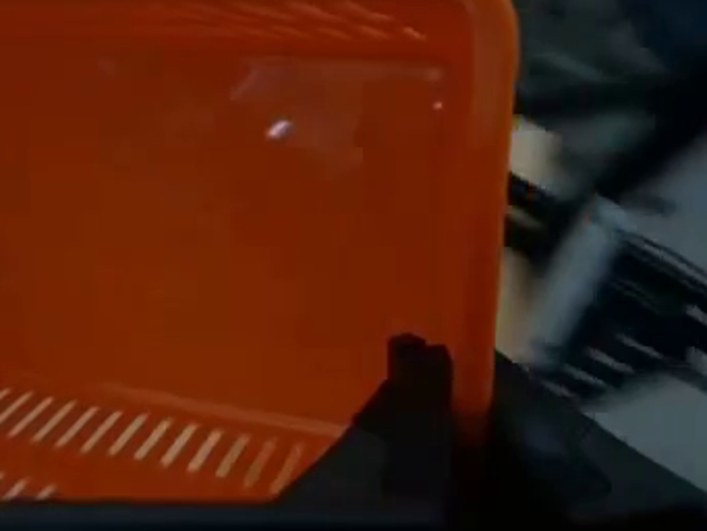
orange basket (x, y): [471, 330]
which farther the spot at [299, 166] or the spot at [98, 337]: The spot at [98, 337]
